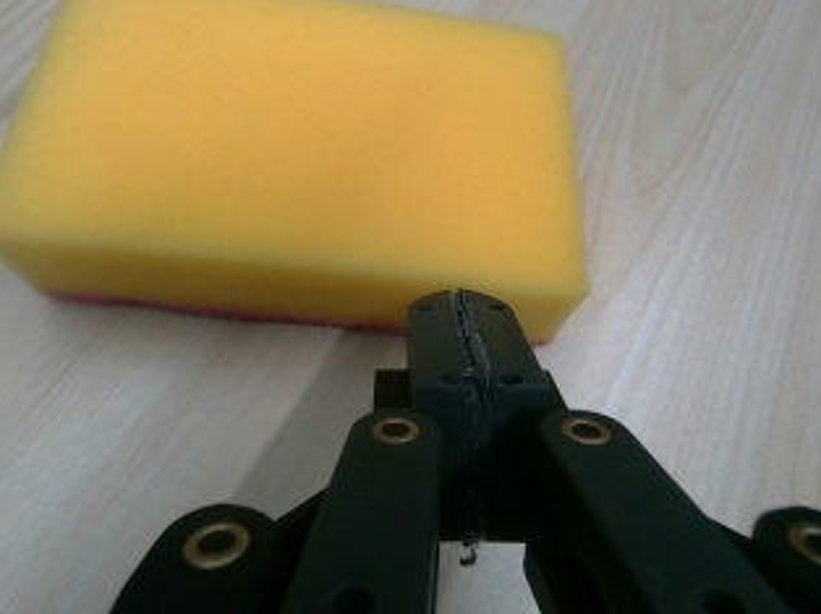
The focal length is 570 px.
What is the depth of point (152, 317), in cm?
12.4
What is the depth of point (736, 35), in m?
0.19
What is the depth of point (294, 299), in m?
0.12
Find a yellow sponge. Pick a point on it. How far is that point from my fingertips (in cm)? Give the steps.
Where the fingertips would meet: at (453, 338), depth ≈ 11.4 cm
Yellow sponge: at (288, 152), depth ≈ 11.4 cm
Ahead = object depth − fingertip depth = 11.4 − 11.4 = 0.0 cm
Right of the fingertips ≈ -3.3 cm
Down from the fingertips ≈ -3.7 cm
Distance = √(ahead² + right² + down²) = √(0.0² + (-3.3)² + (-3.7)²) = 5.0 cm
